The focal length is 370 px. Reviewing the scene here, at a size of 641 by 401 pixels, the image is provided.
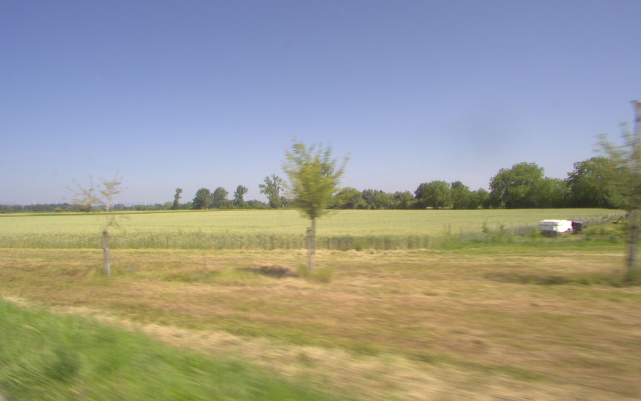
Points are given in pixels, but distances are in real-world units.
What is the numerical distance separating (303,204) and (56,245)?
60.0 ft

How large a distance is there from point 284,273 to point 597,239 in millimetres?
18221

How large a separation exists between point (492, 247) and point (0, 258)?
23.7m

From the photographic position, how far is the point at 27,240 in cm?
2236

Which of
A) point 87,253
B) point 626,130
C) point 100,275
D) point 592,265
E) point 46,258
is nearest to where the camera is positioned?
point 626,130

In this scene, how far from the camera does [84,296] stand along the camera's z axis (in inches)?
362

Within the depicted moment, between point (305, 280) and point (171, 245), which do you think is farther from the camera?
point (171, 245)

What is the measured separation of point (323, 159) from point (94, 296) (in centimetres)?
702

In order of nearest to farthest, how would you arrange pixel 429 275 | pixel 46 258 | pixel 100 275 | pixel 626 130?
pixel 626 130, pixel 429 275, pixel 100 275, pixel 46 258

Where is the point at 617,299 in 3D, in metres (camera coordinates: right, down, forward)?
(6.08, 1.94, 7.58)

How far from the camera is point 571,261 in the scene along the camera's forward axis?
1479 cm

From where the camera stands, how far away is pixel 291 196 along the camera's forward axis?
10267 millimetres

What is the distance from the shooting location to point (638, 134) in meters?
8.61

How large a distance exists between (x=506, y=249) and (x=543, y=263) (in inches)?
173

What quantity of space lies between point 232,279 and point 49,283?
5.79m

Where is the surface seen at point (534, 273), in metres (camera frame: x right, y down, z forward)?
(6.95, 2.26, 12.03)

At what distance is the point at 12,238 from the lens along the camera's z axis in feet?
75.5

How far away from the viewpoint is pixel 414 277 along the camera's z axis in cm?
1120

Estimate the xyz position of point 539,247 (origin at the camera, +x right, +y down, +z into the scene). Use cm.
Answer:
(1118, 229, 1899)

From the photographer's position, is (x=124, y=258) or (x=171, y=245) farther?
(x=171, y=245)

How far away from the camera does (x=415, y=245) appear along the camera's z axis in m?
18.5

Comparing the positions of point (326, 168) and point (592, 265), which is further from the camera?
point (592, 265)

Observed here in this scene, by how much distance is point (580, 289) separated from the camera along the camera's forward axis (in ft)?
29.4
